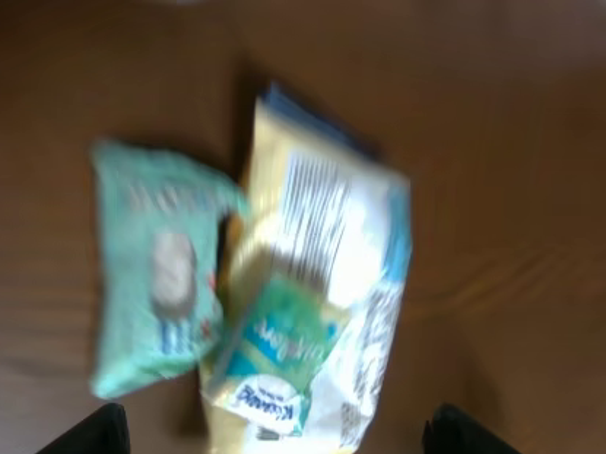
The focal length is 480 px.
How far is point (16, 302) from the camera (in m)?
0.223
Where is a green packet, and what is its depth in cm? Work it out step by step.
Position in the image: (281, 342)
Edge pixels: (249, 419), (307, 290)
Span in the image = √((307 - 249)² + (419 - 290)²) = 141 px
True span ≈ 6.9 cm
Depth = focal length × true span / span in the image = 480 × 6.9 / 141 = 23.5 cm
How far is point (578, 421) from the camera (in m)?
0.577
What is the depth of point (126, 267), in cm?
22.6
